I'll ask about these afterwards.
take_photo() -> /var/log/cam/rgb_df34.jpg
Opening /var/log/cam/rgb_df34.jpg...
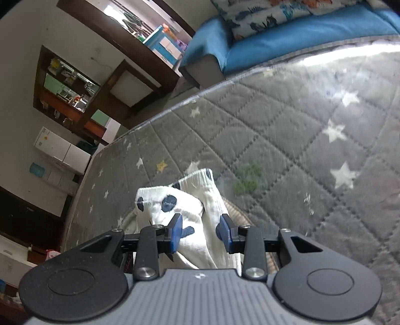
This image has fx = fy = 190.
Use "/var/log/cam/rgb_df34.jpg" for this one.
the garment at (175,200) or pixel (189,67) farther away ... pixel (189,67)
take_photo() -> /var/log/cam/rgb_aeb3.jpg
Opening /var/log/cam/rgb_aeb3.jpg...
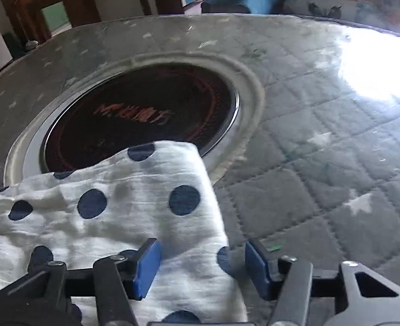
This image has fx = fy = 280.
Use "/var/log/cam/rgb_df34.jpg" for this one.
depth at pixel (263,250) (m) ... 0.071
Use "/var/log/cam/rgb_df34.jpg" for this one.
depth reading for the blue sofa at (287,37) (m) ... 0.730
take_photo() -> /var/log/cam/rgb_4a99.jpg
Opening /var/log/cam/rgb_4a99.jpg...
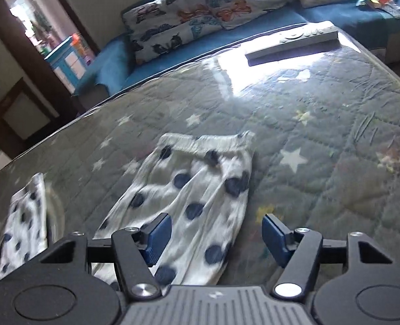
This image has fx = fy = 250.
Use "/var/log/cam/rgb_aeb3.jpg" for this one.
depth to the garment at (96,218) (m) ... 0.161
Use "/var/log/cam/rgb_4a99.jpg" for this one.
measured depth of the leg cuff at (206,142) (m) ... 0.267
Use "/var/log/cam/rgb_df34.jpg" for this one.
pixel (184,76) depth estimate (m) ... 1.014
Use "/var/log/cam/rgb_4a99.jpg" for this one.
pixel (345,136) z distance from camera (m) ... 0.195
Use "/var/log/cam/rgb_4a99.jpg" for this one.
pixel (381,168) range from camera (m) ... 0.161
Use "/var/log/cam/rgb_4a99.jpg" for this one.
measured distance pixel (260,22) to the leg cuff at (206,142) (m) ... 1.276
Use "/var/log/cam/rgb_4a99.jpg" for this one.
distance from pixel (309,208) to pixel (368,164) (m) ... 0.064
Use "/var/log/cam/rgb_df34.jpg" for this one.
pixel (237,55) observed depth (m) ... 0.919
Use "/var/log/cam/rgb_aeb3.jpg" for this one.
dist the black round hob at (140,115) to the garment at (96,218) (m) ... 0.174
